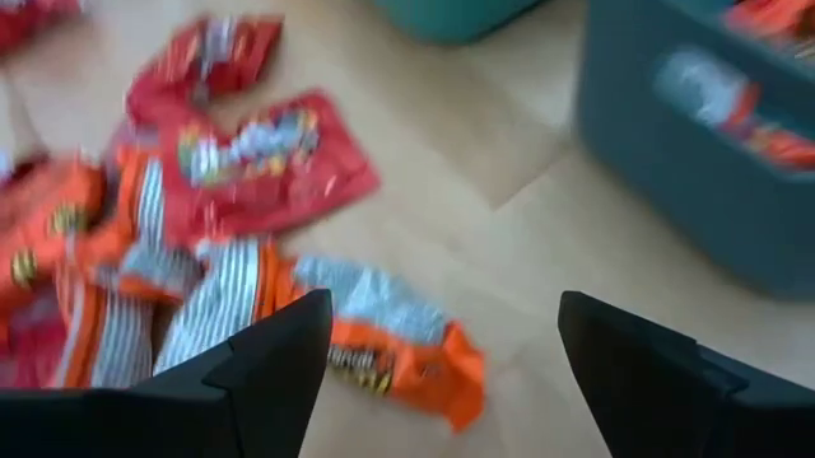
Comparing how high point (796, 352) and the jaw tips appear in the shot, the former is lower.
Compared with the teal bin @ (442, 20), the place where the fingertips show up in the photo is lower.
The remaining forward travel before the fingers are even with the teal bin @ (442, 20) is 11.8cm.
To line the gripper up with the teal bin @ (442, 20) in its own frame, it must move 8.0cm up.
